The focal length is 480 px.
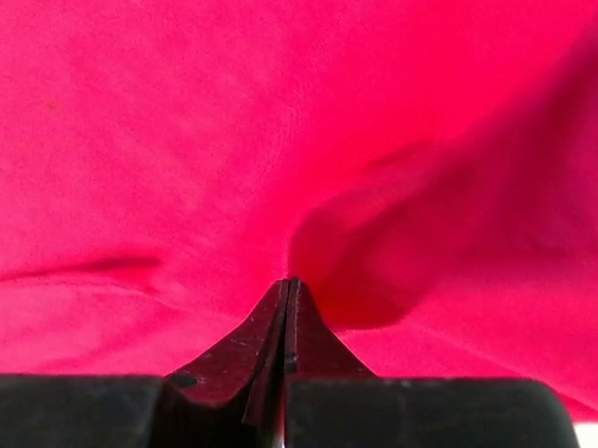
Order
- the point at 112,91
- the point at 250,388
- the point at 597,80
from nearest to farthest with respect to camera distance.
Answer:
1. the point at 250,388
2. the point at 597,80
3. the point at 112,91

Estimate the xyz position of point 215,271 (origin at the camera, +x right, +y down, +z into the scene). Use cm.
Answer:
(-3.4, 1.9, 19.3)

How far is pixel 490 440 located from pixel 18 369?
287mm

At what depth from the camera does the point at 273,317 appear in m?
0.110

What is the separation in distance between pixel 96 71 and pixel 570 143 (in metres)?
0.160

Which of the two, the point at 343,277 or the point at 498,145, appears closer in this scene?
the point at 498,145

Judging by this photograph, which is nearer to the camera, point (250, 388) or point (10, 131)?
point (250, 388)

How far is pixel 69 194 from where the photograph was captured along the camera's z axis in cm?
20.3

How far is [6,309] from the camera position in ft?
0.797

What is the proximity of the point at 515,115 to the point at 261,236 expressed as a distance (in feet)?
0.309

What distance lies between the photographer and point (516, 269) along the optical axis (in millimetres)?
147

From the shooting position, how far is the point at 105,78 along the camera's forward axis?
0.580 feet

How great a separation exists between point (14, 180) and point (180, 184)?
83 millimetres

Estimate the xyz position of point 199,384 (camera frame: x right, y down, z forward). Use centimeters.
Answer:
(-1.5, 2.4, 7.2)

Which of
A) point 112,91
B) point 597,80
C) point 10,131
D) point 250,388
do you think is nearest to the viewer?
point 250,388

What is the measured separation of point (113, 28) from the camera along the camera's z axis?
168 mm

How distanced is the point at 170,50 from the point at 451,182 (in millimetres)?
103

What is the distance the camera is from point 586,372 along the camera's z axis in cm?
15.2

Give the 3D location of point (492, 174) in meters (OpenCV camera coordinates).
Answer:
(0.057, -0.015, 0.140)

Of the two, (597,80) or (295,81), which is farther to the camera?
(295,81)

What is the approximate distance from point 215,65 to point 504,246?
11.0cm

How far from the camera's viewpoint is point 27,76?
18.7cm

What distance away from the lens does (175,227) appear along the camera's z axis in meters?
0.192
